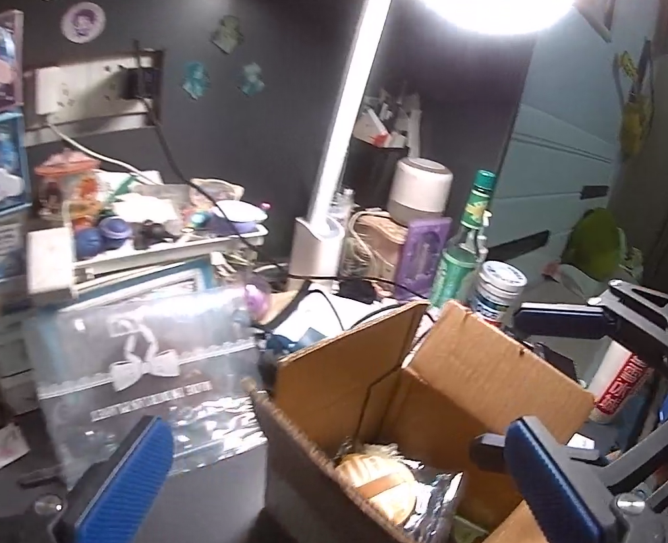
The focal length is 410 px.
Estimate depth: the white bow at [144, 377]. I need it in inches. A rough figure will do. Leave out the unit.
13
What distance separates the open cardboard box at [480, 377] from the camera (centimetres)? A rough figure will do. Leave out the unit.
30
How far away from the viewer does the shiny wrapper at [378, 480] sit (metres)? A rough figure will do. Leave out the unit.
0.28
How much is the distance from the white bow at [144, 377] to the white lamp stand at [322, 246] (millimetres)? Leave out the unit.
261
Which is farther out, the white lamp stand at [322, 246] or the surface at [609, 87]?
surface at [609, 87]
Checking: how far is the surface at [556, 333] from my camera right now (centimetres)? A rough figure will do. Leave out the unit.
20
